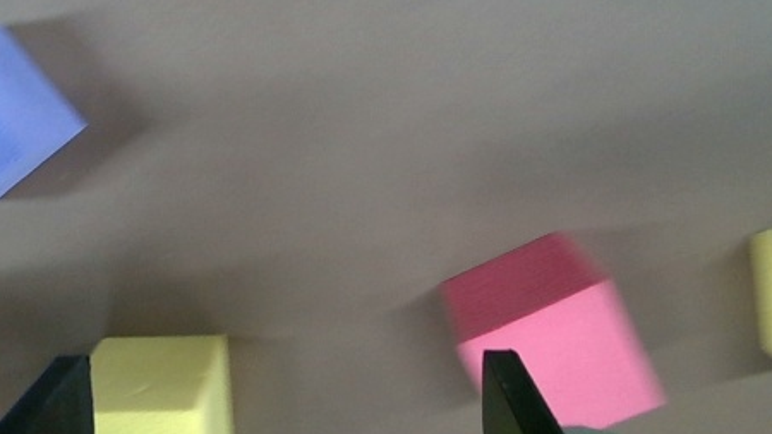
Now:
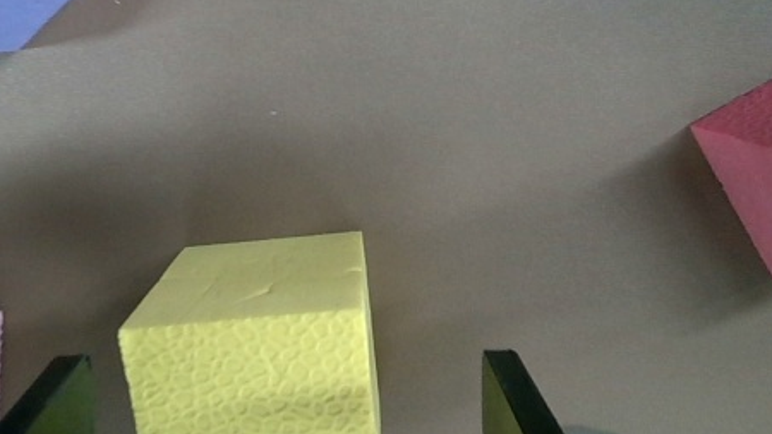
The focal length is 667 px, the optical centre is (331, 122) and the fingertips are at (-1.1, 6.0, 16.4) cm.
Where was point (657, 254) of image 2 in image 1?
[418, 362]
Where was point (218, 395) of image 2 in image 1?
out of view
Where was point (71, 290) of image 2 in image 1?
[28, 360]
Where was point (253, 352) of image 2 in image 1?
[132, 431]
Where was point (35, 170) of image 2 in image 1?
[4, 282]
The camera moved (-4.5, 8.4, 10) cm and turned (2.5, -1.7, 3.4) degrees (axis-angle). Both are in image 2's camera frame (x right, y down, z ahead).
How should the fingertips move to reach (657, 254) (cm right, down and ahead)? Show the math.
Same point in image 1: (418, 362)
Lens distortion: small
With the camera's turn undone = (418, 362) rotated by (-2.5, 1.7, -3.4) degrees = (455, 390)
Disparity in x = 455 - 657 = -202 px
Pixels from centre = 455 - 331 = 124 px
Depth = (focal length * move right - pixels from centre * move ahead) / disparity = (667 * (-4.5) - 124 * 10) / (-202) = (-3001.5 - 1240) / (-202) = -4241.5 / (-202) = 21.0 cm
Right of the camera = (x - centre x) * depth / focal length = (657 - 331) * 21.0 / 667 = 10.3 cm
Down from the camera = (y - centre y) * depth / focal length = (254 - 122) * 21.0 / 667 = 4.2 cm
From the fingertips = (right, down, depth) - fingertips = (10.3, 4.2, 21.0) - (-1.1, 6.0, 16.4) = (11.4, -1.8, 4.6) cm
Between the fingers? no
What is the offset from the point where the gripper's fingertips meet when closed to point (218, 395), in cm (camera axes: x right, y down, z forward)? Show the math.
Same point in image 1: out of view, so can't triangulate
Depth by eye ≈ 16.1 cm
Right of the camera = (x - centre x) * depth / focal length = (218 - 331) * 16.1 / 667 = -2.7 cm
Down from the camera = (y - centre y) * depth / focal length = (395 - 122) * 16.1 / 667 = 6.6 cm
From the fingertips = (right, down, depth) - fingertips = (-2.7, 6.6, 16.1) - (-1.1, 6.0, 16.4) = (-1.6, 0.6, -0.3) cm
Between the fingers? yes
